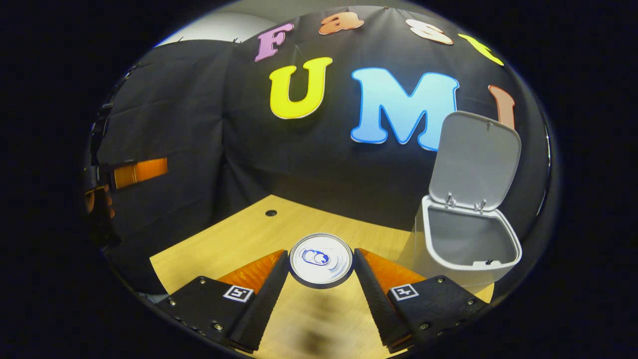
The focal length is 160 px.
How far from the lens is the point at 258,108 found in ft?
2.066

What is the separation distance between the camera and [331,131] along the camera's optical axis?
0.532 meters

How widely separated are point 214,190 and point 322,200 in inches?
29.68

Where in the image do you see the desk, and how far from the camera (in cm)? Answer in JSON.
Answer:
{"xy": [239, 244], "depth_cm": 47.7}

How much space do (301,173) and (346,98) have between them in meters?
0.388

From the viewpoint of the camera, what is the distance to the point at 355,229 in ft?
1.915

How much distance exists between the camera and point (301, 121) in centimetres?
56.8

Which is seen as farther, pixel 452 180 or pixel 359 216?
pixel 359 216

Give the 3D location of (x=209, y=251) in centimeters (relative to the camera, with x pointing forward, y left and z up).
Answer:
(41.4, 39.4, -27.2)

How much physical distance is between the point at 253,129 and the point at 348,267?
778 mm

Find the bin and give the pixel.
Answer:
[466, 249]

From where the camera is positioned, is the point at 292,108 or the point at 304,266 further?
the point at 292,108

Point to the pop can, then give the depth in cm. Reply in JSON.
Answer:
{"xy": [321, 259], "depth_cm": 11.7}

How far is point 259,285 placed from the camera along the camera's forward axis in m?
0.078

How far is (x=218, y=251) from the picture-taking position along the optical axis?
1.401 feet

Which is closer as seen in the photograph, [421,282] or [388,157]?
[421,282]

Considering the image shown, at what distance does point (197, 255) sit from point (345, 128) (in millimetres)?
731

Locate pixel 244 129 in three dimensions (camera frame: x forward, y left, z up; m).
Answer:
(0.725, 0.396, 0.325)

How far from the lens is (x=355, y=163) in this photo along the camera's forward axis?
21.26 inches

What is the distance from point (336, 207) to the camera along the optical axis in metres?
0.670
